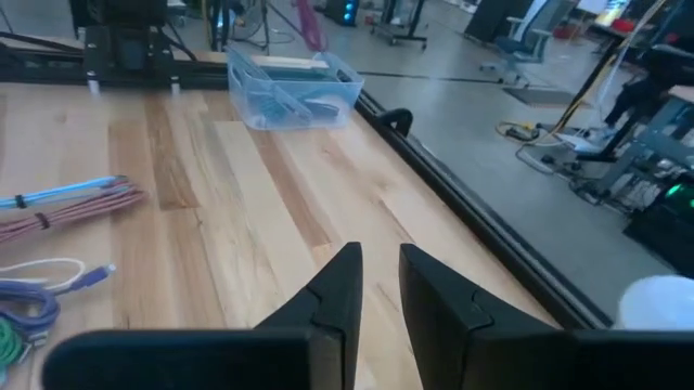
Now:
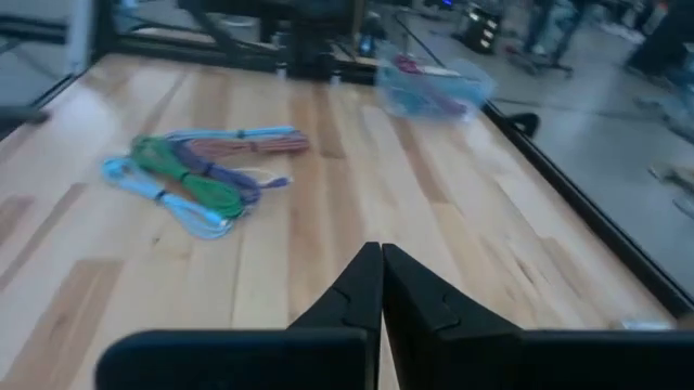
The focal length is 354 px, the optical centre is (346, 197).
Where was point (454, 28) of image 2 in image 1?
[315, 1]
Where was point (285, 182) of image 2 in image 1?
[105, 273]
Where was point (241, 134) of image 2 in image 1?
[21, 202]
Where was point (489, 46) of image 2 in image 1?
[351, 18]
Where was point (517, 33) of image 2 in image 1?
[374, 3]
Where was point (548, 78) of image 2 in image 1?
[406, 48]
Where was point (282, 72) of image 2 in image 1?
[94, 84]
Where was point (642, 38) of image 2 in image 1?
[474, 7]
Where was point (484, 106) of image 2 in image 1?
[356, 104]
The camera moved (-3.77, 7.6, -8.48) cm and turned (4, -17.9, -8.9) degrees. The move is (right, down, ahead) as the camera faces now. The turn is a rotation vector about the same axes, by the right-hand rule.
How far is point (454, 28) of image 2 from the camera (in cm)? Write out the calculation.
Same point in image 1: (315, 1)
Lens distortion: small
Corrected for the turn = (315, 1) rotated by (-4, 17.9, 8.9) degrees = (455, 32)
Shift in y = 32 - 28 = 4 px, too small to triangulate
Depth ≈ 520.5 cm
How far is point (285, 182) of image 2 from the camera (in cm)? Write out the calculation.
Same point in image 1: (105, 273)
Lens distortion: small
Corrected for the turn = (105, 273) rotated by (-4, 17.9, 8.9) degrees = (231, 261)
Shift in y = 261 - 182 = 79 px
Pixels from centre = 261 - 197 = 64 px
Depth = (focal length × move down - pixels from centre × move ahead) / shift = (354 × 7.6 - 64 × (-8.48)) / 79 = (2690.4 - (-542.72)) / 79 = 3233.12 / 79 = 40.9 cm
